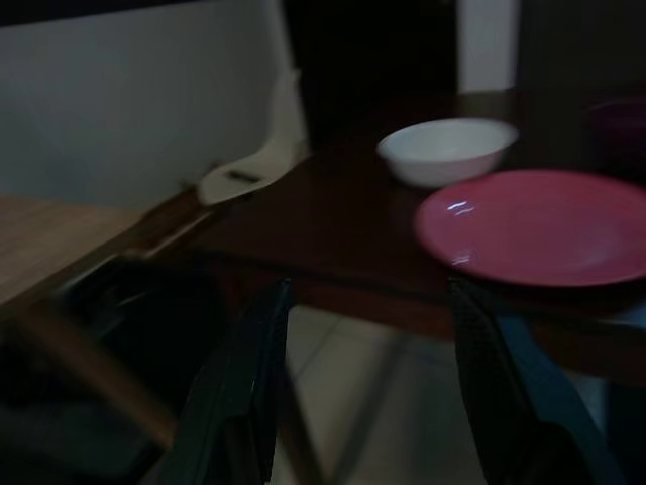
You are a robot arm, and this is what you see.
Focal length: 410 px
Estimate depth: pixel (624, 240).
Approximately 31.5 cm
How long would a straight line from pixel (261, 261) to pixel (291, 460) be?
Approximately 44.7 cm
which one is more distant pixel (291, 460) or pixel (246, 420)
Pixel (291, 460)
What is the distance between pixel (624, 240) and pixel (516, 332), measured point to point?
Approximately 30.8 cm
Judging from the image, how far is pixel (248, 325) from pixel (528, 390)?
Approximately 5.2 cm
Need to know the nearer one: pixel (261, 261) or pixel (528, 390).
Pixel (528, 390)
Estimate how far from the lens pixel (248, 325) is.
Approximately 8.3 cm
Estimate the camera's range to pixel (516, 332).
Approximately 7.8 cm
